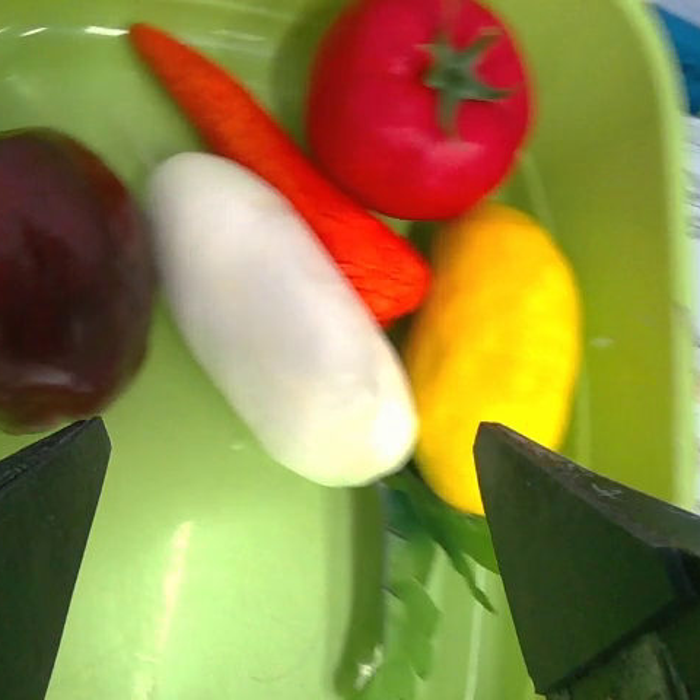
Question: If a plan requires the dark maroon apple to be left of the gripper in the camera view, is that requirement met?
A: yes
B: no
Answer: A: yes

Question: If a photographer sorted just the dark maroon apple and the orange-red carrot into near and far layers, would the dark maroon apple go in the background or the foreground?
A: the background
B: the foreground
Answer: B: the foreground

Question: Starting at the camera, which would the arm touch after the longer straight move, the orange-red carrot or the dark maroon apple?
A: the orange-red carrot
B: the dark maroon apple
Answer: A: the orange-red carrot

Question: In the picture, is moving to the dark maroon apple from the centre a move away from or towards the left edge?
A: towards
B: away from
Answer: A: towards

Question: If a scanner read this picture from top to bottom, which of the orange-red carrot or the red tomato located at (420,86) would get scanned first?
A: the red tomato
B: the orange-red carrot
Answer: A: the red tomato

